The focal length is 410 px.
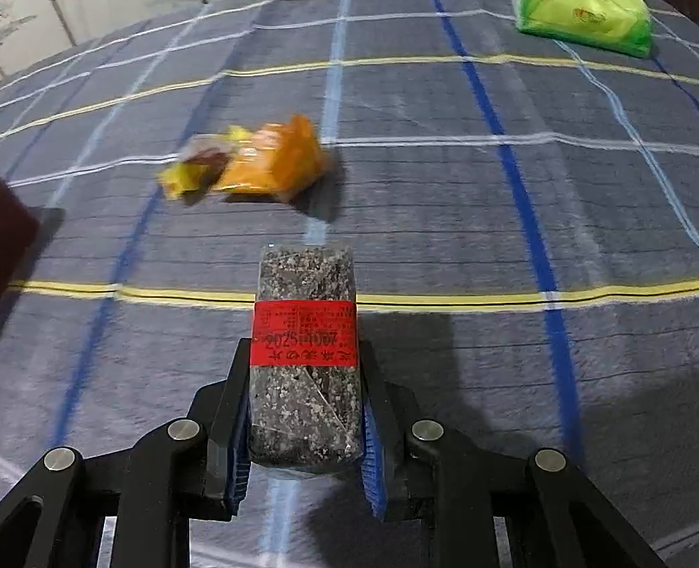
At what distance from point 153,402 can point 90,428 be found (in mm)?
35

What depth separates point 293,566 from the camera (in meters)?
0.117

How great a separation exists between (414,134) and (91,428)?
234 millimetres

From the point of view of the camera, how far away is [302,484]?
135 millimetres

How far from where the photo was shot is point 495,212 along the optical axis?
0.635 feet

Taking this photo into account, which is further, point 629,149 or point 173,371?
point 629,149

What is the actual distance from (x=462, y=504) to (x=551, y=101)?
27.4 centimetres

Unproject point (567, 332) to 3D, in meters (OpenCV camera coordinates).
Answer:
(0.091, 0.022, 0.154)

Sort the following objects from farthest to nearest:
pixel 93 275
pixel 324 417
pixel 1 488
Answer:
pixel 93 275 > pixel 1 488 > pixel 324 417

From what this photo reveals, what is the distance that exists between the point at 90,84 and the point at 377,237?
41.7cm

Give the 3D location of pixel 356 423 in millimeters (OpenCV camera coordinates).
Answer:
(2, 31, 89)

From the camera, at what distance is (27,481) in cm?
5.0

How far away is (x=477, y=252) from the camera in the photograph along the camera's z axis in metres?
0.182

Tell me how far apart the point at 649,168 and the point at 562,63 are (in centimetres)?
13.4

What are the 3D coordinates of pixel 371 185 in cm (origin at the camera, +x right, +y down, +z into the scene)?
(1.2, -5.1, 21.3)

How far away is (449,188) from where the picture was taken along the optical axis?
0.206 meters

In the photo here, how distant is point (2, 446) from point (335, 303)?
0.623 feet

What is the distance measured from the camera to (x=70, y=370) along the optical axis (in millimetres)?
166

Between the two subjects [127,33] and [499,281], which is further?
[127,33]

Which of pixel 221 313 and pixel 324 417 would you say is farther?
pixel 221 313

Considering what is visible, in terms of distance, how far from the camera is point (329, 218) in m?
0.204

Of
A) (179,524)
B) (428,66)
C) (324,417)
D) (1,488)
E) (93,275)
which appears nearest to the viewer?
(179,524)

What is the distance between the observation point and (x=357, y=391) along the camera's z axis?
0.093 meters
